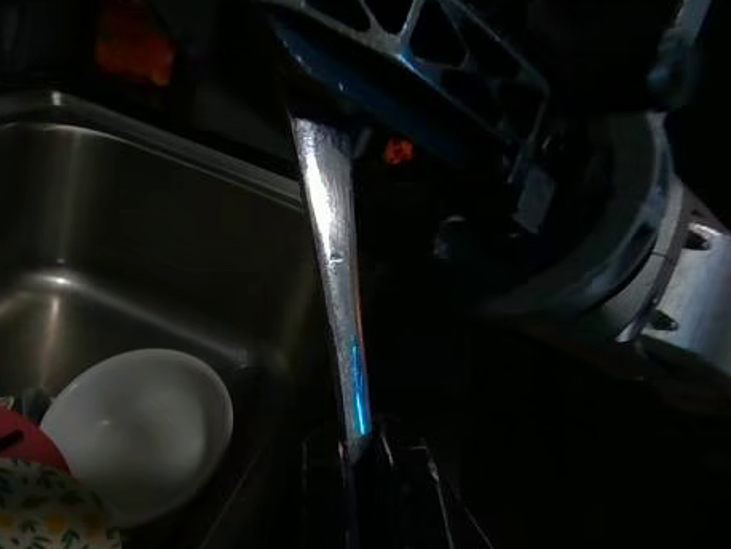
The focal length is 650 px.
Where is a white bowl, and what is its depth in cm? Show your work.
Pixel: (141, 425)
Opposite edges: (84, 481), (211, 370)
Size in pixels = √((211 − 84)² + (481 − 370)²) = 169 px
Real size ≈ 13.3 cm
Distance = focal length × real size ÷ size in pixels = 650 × 13.3 ÷ 169 = 51.2 cm
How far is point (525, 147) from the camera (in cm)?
13.9
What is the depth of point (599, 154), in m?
0.158
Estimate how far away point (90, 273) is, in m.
0.681
